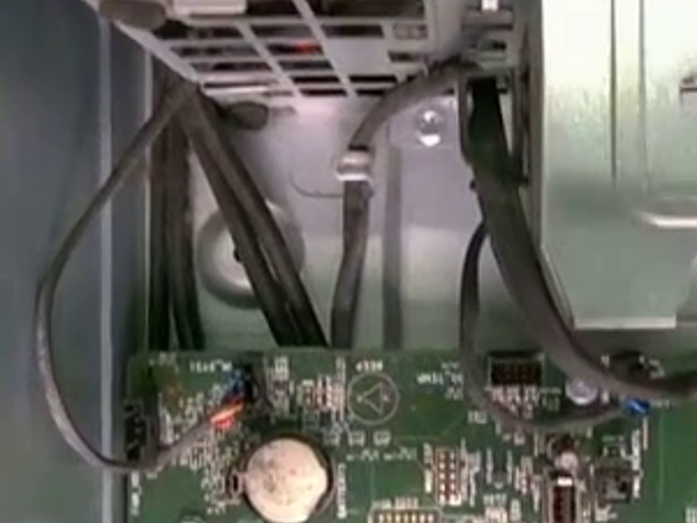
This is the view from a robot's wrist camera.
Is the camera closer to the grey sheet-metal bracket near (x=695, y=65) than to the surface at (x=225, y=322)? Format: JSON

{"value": true}

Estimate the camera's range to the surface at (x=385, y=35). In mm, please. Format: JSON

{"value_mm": 173}

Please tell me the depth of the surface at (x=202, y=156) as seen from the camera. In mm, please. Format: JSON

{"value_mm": 234}

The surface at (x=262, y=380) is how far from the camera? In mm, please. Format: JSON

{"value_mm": 224}

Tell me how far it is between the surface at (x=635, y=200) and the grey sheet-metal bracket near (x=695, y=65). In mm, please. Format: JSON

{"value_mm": 22}

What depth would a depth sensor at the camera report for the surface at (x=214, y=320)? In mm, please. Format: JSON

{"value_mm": 243}

